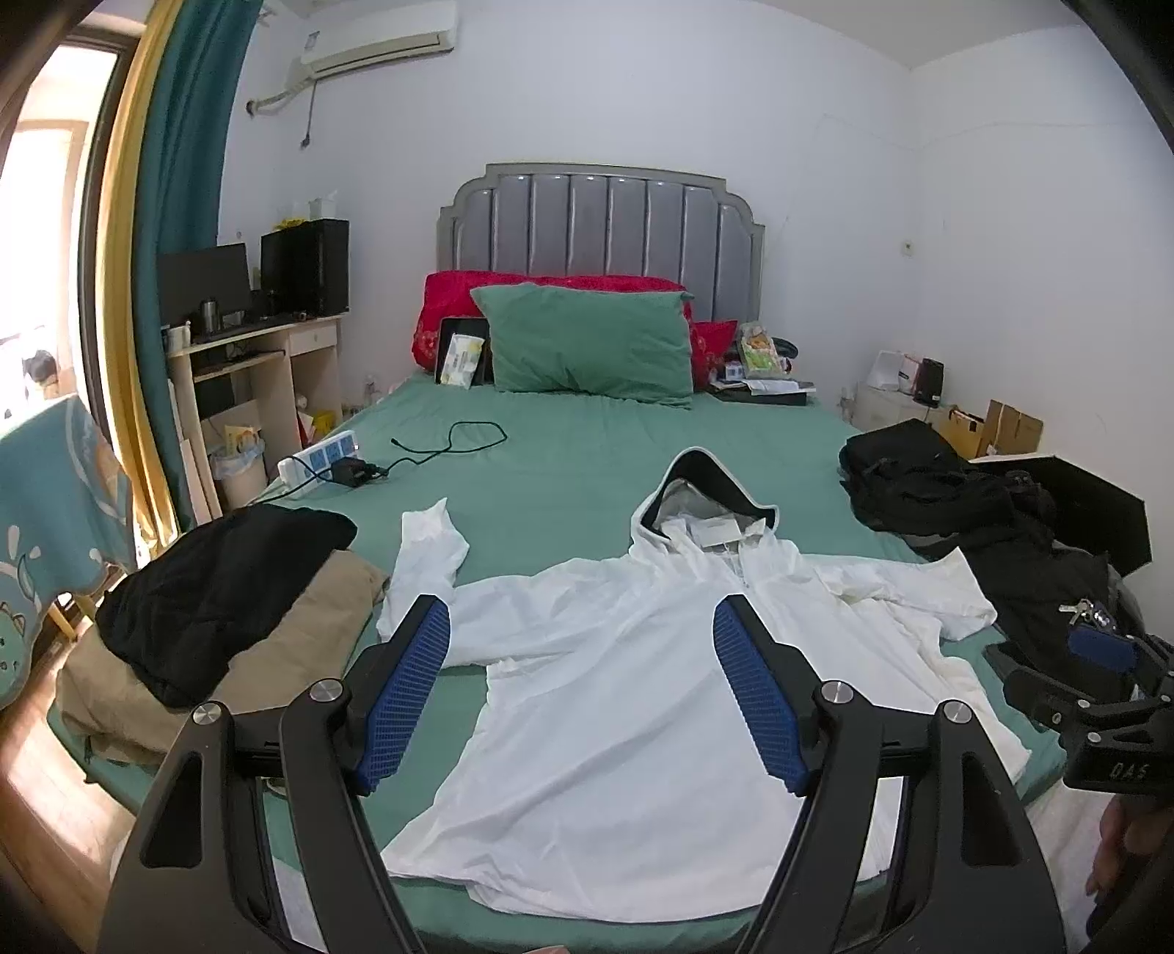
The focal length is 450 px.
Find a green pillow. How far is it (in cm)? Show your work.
Position in the image: (552, 339)
Edges: (490, 337), (690, 349)
Apparent size = sqrt((690 - 490)^2 + (349 - 337)^2) = 200 px
Actual size ≈ 59.7 cm
Depth = focal length * actual size / apparent size = 450 * 59.7 / 200 = 134.3 cm
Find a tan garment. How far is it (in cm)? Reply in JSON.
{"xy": [299, 637], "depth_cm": 33.4}
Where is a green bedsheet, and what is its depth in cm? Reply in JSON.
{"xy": [556, 494], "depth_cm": 73.2}
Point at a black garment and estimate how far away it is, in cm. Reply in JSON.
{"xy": [230, 577], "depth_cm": 33.9}
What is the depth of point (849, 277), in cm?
177.5
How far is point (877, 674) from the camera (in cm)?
34.8
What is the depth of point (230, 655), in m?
0.270
